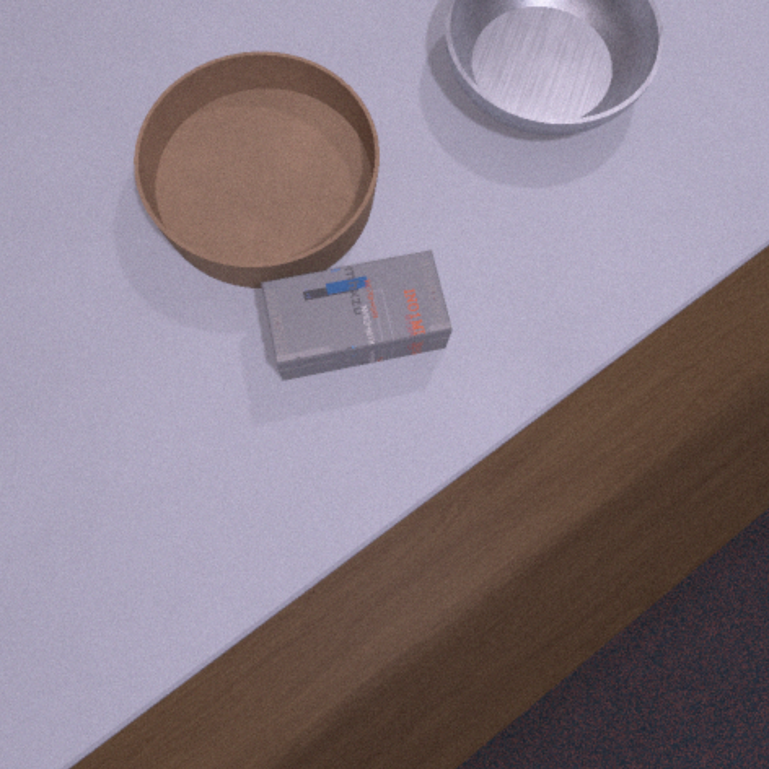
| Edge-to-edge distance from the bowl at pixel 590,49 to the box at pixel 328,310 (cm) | 8.1 |
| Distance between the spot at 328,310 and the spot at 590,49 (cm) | 21.2 |
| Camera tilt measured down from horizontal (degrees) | 75 |
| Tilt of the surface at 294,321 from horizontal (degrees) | 0 |
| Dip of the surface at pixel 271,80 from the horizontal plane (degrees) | 84 |
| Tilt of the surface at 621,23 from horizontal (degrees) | 48 |
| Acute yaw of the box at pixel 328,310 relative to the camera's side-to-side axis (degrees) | 12 |
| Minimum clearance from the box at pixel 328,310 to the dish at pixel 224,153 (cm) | 0.6 |
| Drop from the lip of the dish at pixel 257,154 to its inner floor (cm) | 2.2 |
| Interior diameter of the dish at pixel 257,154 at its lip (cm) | 11.2 |
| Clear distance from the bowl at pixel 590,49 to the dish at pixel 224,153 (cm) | 5.0 |
